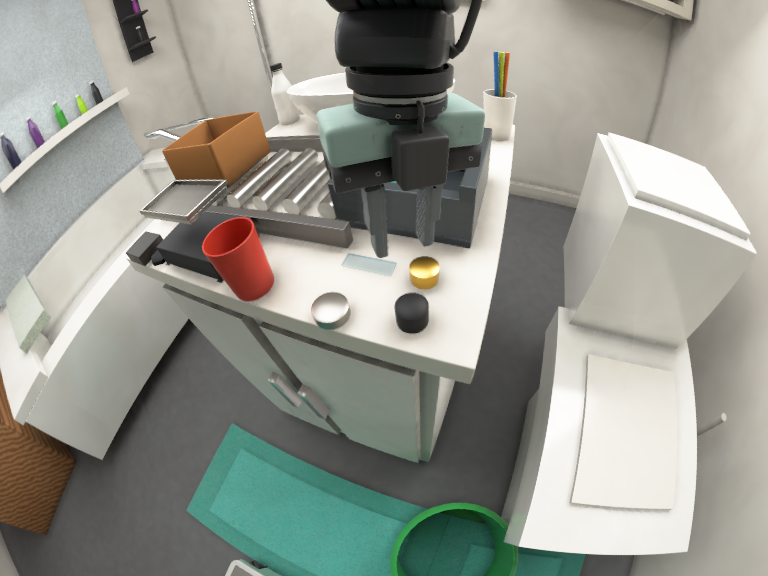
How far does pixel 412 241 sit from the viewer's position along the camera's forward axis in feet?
1.423

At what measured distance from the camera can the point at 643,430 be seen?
481 mm

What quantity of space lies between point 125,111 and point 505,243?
9.193 ft

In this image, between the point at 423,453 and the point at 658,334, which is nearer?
the point at 658,334

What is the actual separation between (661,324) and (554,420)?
36.7 centimetres

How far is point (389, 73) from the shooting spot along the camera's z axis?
0.154m

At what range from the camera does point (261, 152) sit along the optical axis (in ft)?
1.953

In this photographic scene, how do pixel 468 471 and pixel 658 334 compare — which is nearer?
pixel 658 334

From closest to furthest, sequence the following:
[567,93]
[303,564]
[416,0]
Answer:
1. [416,0]
2. [303,564]
3. [567,93]

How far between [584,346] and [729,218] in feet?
1.497

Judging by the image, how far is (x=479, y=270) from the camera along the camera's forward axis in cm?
38.7

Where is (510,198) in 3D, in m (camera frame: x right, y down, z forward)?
(0.814, -0.576, 1.893)

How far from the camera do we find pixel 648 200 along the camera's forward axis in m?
0.420

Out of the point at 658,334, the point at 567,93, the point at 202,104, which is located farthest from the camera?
the point at 202,104

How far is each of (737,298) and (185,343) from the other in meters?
2.301

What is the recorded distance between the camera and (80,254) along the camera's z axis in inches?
57.24

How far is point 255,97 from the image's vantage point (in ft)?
6.671

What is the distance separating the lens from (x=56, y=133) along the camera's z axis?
1062 mm

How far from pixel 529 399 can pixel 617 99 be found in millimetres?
1622

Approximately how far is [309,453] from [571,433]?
88.9 cm

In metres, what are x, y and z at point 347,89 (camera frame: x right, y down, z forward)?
(-0.102, -0.557, 0.774)

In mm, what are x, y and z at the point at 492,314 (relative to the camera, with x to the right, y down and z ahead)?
(479, 117, 1353)

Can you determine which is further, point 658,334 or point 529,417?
point 529,417
